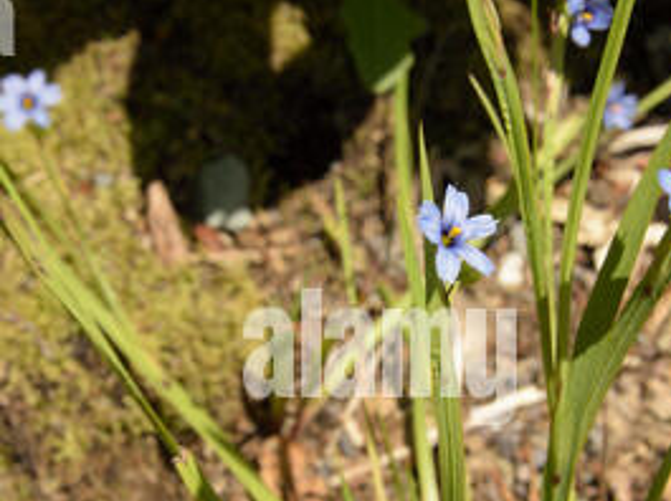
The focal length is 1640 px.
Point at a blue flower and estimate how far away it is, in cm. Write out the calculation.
Location: (457, 234)
Edges: (446, 188), (484, 274)
Apparent size = √((484 - 446)² + (274 - 188)²) = 94 px
Real size ≈ 1.5 cm
Depth = focal length × real size / apparent size = 1640 × 1.5 / 94 = 26.2 cm
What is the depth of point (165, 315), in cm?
39.1
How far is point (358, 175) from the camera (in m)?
0.411
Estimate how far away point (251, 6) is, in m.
0.418
